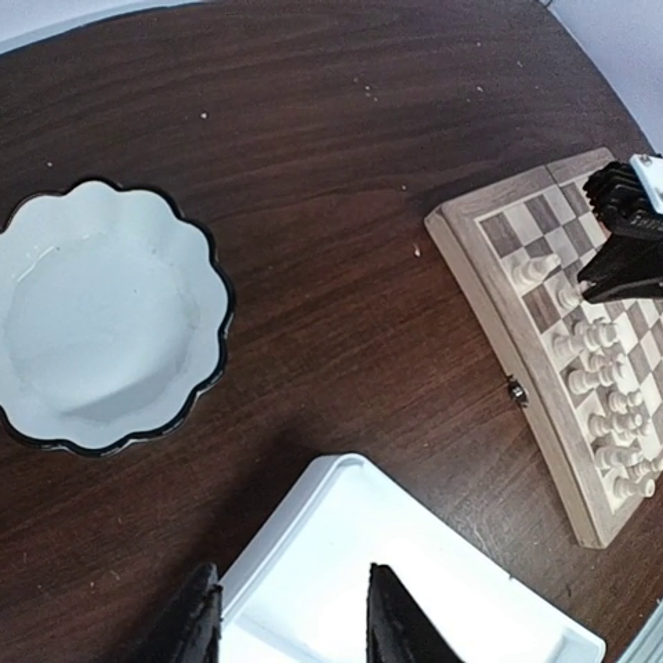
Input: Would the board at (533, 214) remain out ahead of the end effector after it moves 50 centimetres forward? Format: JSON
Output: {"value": false}
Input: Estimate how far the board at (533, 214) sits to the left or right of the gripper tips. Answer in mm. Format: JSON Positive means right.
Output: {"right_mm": 189}
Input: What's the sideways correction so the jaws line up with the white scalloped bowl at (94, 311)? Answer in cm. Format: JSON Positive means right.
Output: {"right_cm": -11.0}
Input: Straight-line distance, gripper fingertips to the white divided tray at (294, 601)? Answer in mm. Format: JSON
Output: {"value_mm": 168}
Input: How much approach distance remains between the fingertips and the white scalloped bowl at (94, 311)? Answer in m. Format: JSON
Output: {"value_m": 0.163}
